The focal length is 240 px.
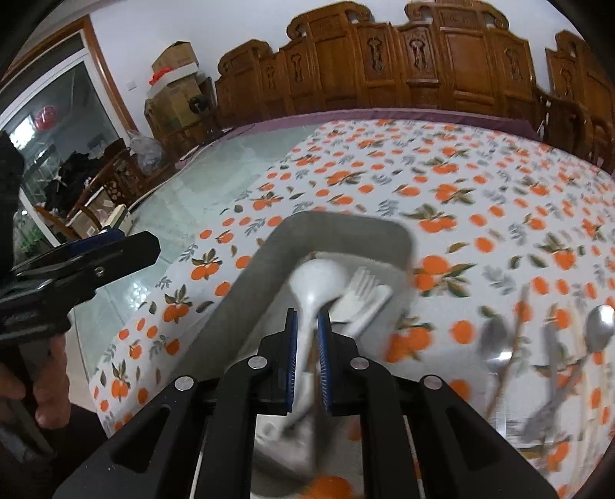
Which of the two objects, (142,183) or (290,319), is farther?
(142,183)

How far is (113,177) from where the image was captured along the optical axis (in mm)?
840

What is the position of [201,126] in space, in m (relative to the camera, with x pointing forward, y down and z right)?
(1.501, -1.030, -0.809)

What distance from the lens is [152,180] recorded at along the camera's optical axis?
142.0 centimetres

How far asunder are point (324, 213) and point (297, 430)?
0.182 metres

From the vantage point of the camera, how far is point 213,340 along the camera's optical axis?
168 mm

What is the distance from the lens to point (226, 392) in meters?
0.063

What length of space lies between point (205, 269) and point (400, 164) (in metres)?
0.330

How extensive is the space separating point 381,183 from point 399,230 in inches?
6.45

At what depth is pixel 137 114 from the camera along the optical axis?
4.563 ft

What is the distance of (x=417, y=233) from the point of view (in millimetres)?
232

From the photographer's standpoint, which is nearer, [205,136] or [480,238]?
[480,238]

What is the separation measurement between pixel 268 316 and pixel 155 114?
6.609 feet

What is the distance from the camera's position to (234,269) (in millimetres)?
277

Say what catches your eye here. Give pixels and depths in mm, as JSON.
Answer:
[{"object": "white fork", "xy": [359, 292], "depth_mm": 189}, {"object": "grey tray", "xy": [246, 299], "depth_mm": 195}, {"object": "white ladle", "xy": [317, 282], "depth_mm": 194}]

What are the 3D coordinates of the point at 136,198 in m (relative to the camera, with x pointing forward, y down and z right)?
(1.103, -0.359, -1.001)

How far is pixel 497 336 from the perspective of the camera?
0.127m

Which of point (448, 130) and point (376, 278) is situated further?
point (448, 130)
